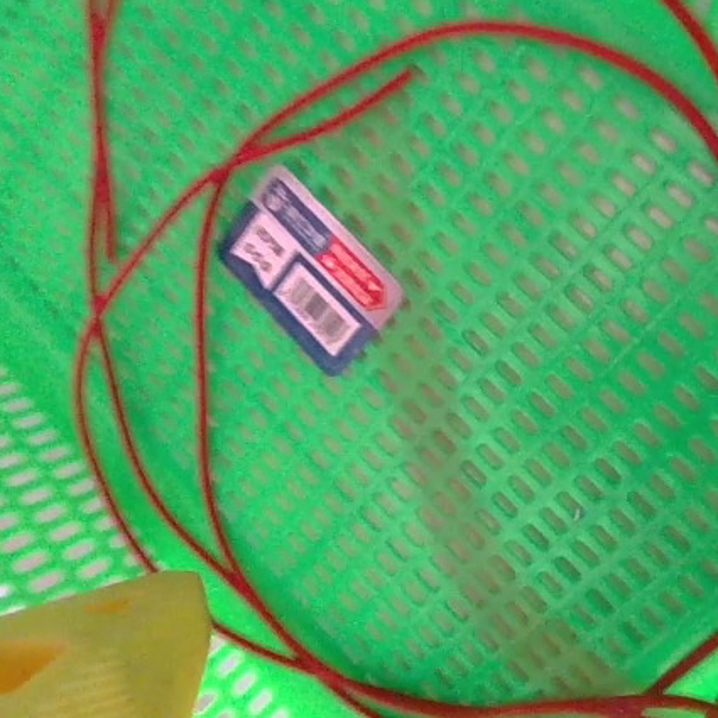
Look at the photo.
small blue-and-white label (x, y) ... x=310, y=269
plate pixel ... not in the image
